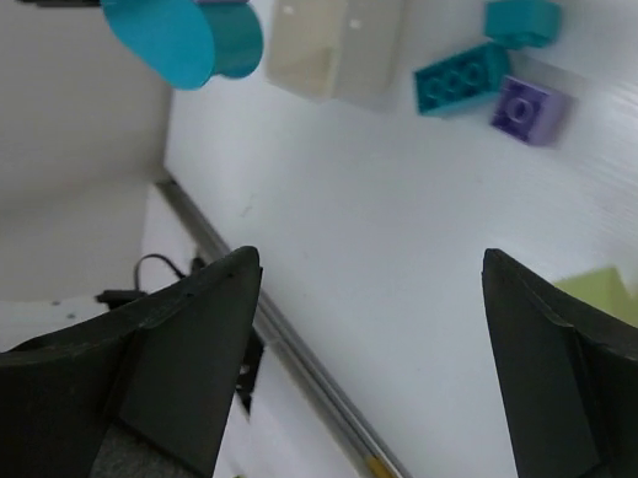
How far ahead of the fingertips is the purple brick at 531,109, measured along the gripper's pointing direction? 0.131 m.
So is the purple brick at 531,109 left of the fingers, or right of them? Right.
